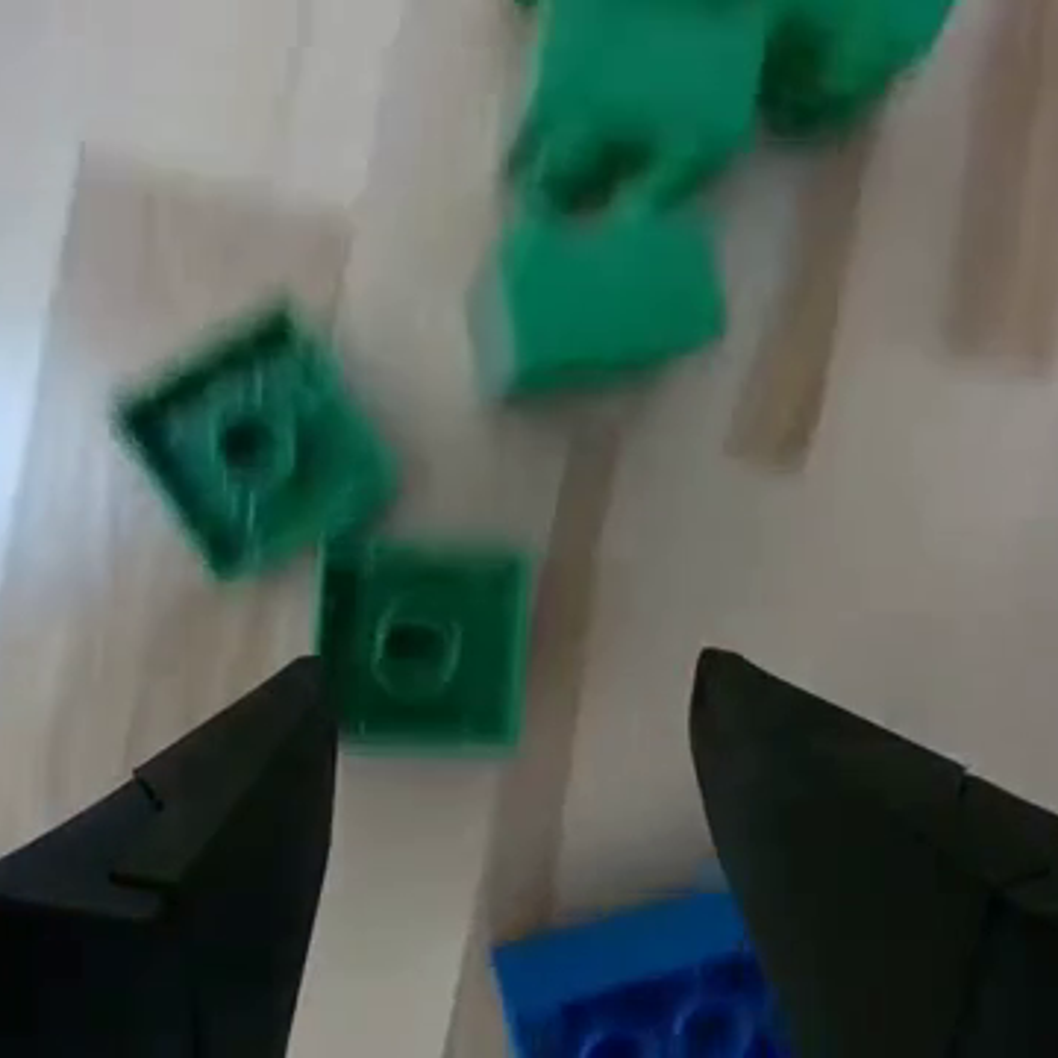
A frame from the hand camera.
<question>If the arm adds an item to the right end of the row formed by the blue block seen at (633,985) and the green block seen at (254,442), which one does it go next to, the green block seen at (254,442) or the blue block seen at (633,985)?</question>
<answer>The blue block</answer>
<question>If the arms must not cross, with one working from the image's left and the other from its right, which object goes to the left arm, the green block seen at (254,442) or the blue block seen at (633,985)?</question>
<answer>The green block</answer>
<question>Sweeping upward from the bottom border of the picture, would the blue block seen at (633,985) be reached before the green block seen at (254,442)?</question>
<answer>Yes</answer>
